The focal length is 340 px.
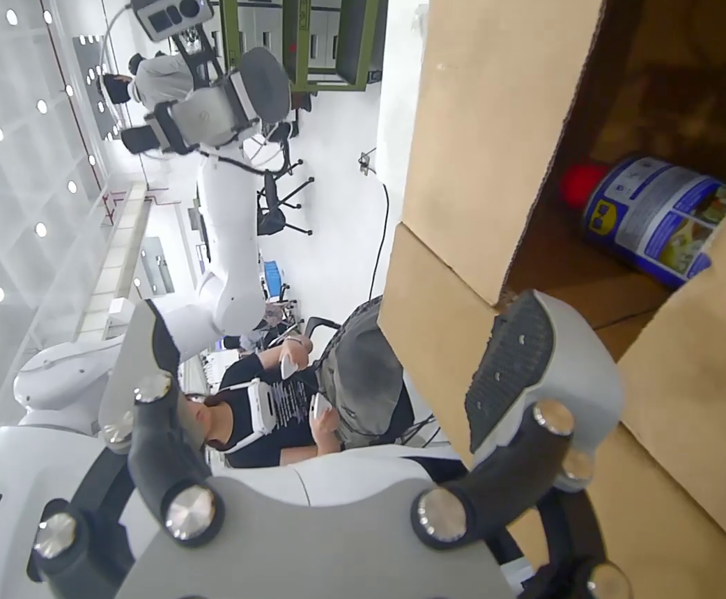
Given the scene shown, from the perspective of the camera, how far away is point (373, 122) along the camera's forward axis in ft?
5.963

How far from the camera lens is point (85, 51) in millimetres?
4405

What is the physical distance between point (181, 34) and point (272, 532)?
1.388 feet

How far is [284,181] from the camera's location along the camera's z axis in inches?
135.17

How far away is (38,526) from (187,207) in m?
5.622

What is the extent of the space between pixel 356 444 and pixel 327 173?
2.116 m

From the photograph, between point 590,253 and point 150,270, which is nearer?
point 590,253

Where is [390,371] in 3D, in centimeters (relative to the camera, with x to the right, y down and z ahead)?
(6.7, 19.8, 92.2)

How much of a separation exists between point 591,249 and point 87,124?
23.393 ft

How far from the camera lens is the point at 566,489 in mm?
76

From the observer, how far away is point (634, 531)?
5.57 inches

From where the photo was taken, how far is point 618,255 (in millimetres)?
224

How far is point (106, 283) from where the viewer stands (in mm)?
4667

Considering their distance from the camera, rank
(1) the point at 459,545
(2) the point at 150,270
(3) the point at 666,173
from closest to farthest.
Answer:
(1) the point at 459,545
(3) the point at 666,173
(2) the point at 150,270

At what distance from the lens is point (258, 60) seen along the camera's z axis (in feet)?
0.843

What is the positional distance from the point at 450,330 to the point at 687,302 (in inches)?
5.41

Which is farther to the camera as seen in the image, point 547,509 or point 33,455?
point 33,455

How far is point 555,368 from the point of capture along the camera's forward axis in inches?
3.10

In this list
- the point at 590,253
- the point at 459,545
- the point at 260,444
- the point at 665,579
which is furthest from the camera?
the point at 260,444

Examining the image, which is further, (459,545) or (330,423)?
(330,423)

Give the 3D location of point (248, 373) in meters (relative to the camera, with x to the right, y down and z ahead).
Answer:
(-0.437, 0.282, 1.222)

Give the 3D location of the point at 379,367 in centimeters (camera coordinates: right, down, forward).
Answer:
(3.7, 18.9, 92.9)

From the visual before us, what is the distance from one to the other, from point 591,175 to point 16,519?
0.538m
